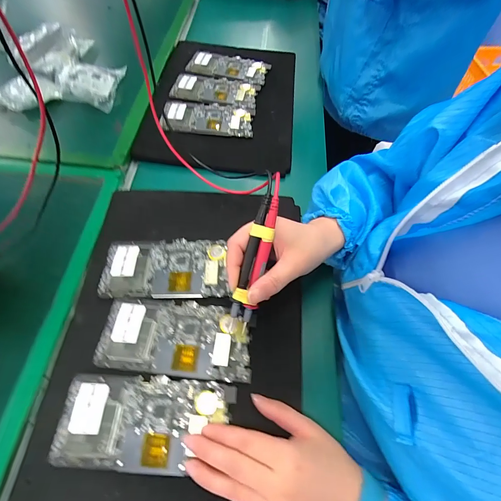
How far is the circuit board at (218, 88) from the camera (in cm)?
53.6
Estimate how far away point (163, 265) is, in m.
0.34
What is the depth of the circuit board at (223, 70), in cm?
57.2
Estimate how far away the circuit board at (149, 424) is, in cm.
26.7
